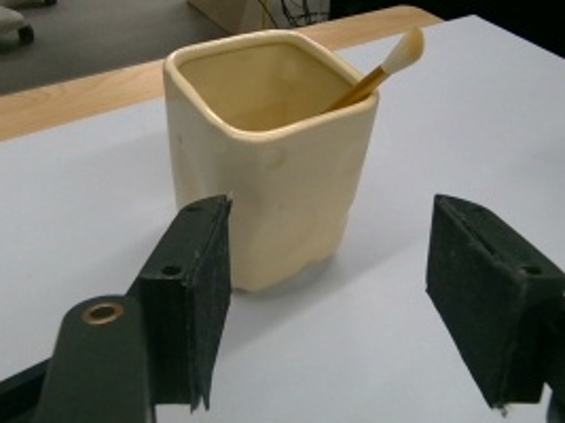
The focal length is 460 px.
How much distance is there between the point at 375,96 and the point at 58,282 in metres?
0.192

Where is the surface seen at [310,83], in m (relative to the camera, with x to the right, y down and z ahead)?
(0.015, -0.069, 0.248)

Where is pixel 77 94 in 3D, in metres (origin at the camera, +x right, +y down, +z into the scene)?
(-0.184, -0.106, 0.410)

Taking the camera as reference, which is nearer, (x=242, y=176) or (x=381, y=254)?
(x=242, y=176)

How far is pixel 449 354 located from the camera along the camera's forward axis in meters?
0.239

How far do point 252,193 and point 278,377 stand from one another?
0.093m

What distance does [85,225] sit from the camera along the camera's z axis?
27.9 cm

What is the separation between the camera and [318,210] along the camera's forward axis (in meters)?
0.226

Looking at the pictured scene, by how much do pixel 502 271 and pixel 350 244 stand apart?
0.212 m

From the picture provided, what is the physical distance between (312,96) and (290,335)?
0.129 meters

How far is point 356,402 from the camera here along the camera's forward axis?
0.711ft

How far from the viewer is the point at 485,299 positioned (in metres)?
0.080

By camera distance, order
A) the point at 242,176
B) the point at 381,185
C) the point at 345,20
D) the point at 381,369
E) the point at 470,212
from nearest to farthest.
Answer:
the point at 470,212
the point at 242,176
the point at 381,369
the point at 381,185
the point at 345,20

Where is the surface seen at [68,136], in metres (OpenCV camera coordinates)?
(-0.157, -0.055, 0.337)

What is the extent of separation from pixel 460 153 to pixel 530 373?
317 mm

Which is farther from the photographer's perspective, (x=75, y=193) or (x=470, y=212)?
(x=75, y=193)

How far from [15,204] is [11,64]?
1.503m

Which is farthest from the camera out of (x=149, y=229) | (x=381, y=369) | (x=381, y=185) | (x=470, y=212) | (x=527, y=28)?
(x=527, y=28)

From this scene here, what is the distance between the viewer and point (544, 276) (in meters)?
0.070

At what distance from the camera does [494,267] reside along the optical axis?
3.04 inches

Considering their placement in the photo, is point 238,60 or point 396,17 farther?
point 396,17

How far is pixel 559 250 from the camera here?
0.979ft

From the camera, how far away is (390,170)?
1.123 feet
